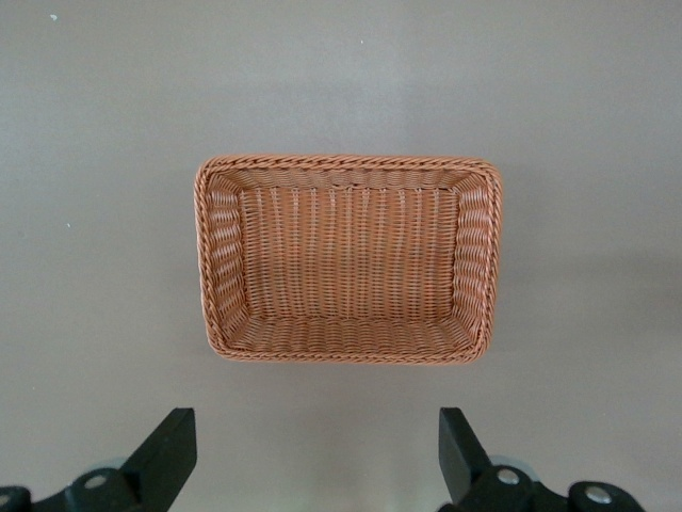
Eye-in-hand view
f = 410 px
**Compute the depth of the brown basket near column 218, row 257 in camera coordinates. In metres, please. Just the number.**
0.493

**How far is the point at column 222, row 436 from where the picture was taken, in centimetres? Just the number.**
59.4

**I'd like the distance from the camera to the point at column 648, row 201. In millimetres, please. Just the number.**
514

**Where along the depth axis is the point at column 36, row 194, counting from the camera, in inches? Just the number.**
20.6

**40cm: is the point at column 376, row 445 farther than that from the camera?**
Yes

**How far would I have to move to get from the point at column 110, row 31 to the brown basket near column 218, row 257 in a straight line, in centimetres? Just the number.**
29.4

